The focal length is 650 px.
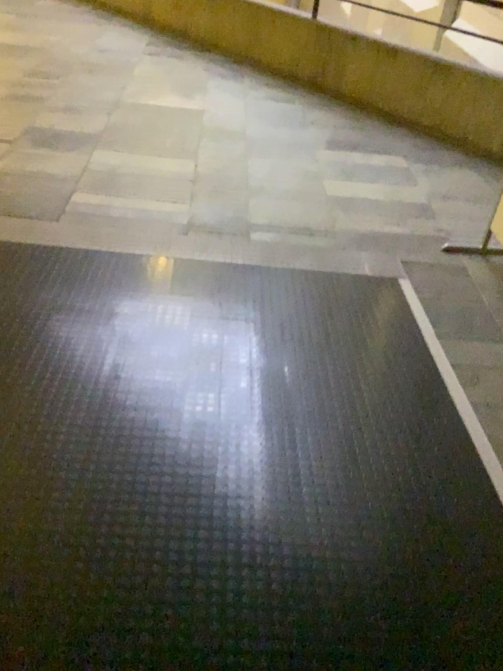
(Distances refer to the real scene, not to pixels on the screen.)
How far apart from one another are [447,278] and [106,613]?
2.25 metres

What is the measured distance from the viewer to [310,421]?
2.03m

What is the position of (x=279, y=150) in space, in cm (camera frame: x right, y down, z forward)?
(19, -120, 422)

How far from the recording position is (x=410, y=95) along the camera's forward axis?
15.9ft

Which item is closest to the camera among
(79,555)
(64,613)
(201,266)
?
(64,613)

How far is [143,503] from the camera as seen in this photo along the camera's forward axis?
1.67 m

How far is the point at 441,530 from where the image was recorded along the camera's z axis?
172 centimetres

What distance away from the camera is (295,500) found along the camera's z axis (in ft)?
5.73

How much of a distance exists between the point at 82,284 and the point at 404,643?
5.87 ft

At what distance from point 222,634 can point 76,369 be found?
104 cm

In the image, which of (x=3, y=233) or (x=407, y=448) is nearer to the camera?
(x=407, y=448)

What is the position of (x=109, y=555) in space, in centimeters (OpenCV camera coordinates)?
(-33, 51, 153)

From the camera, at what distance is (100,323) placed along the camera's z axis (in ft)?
7.78

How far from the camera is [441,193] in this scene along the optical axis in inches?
157

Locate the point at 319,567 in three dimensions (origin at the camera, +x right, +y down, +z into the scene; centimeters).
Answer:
(16, 56, 157)

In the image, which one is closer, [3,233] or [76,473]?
[76,473]

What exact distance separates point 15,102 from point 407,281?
9.99 ft

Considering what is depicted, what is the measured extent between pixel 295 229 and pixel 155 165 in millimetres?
1024

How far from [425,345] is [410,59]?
3.14 meters

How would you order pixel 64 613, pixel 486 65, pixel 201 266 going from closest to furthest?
pixel 64 613 < pixel 201 266 < pixel 486 65

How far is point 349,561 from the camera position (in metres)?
1.59

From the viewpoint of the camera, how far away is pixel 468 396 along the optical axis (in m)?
2.32

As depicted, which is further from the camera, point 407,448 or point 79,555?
point 407,448
